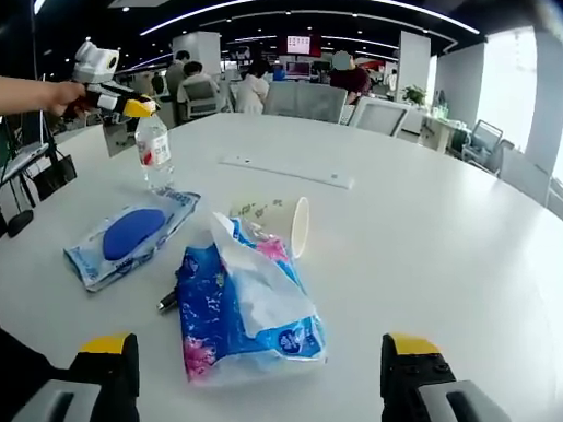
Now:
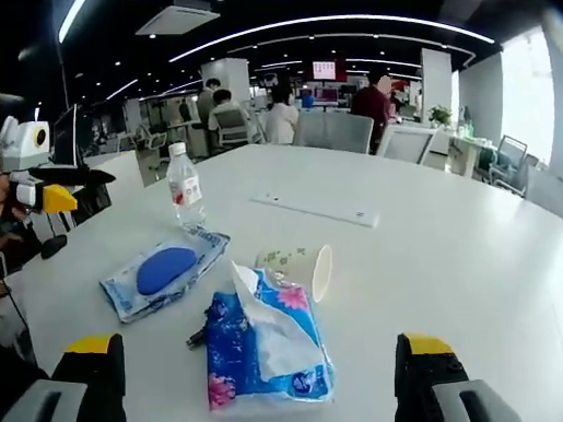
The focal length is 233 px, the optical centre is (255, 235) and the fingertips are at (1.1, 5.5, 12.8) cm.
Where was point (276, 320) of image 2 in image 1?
[257, 267]
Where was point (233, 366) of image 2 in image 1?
[211, 326]
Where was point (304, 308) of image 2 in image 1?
[284, 261]
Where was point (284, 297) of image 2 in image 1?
[262, 250]
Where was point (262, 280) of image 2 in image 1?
[238, 231]
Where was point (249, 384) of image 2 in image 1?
[232, 343]
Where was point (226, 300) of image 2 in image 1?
[199, 255]
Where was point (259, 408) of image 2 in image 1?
[244, 374]
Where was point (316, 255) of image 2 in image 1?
[294, 206]
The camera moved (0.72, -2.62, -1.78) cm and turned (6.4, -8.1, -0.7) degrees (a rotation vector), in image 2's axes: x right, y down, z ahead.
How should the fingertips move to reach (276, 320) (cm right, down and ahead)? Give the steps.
Same point in image 1: (257, 267)
Lens distortion: too large to triangulate
Estimated depth ≈ 16.8 cm
Right of the camera ≈ 1.6 cm
Down from the camera ≈ 6.5 cm
From the fingertips = (right, down, depth) - fingertips = (1.6, 6.5, 16.8) - (1.1, 5.5, 12.8) = (0.5, 1.0, 4.0) cm
Between the fingers? no
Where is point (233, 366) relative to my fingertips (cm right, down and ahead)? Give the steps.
Same point in image 1: (211, 326)
Lens distortion: too large to triangulate
Estimated depth ≈ 17.7 cm
Right of the camera ≈ -1.9 cm
Down from the camera ≈ 11.4 cm
From the fingertips = (right, down, depth) - fingertips = (-1.9, 11.4, 17.7) - (1.1, 5.5, 12.8) = (-3.0, 5.9, 4.9) cm
Between the fingers? no
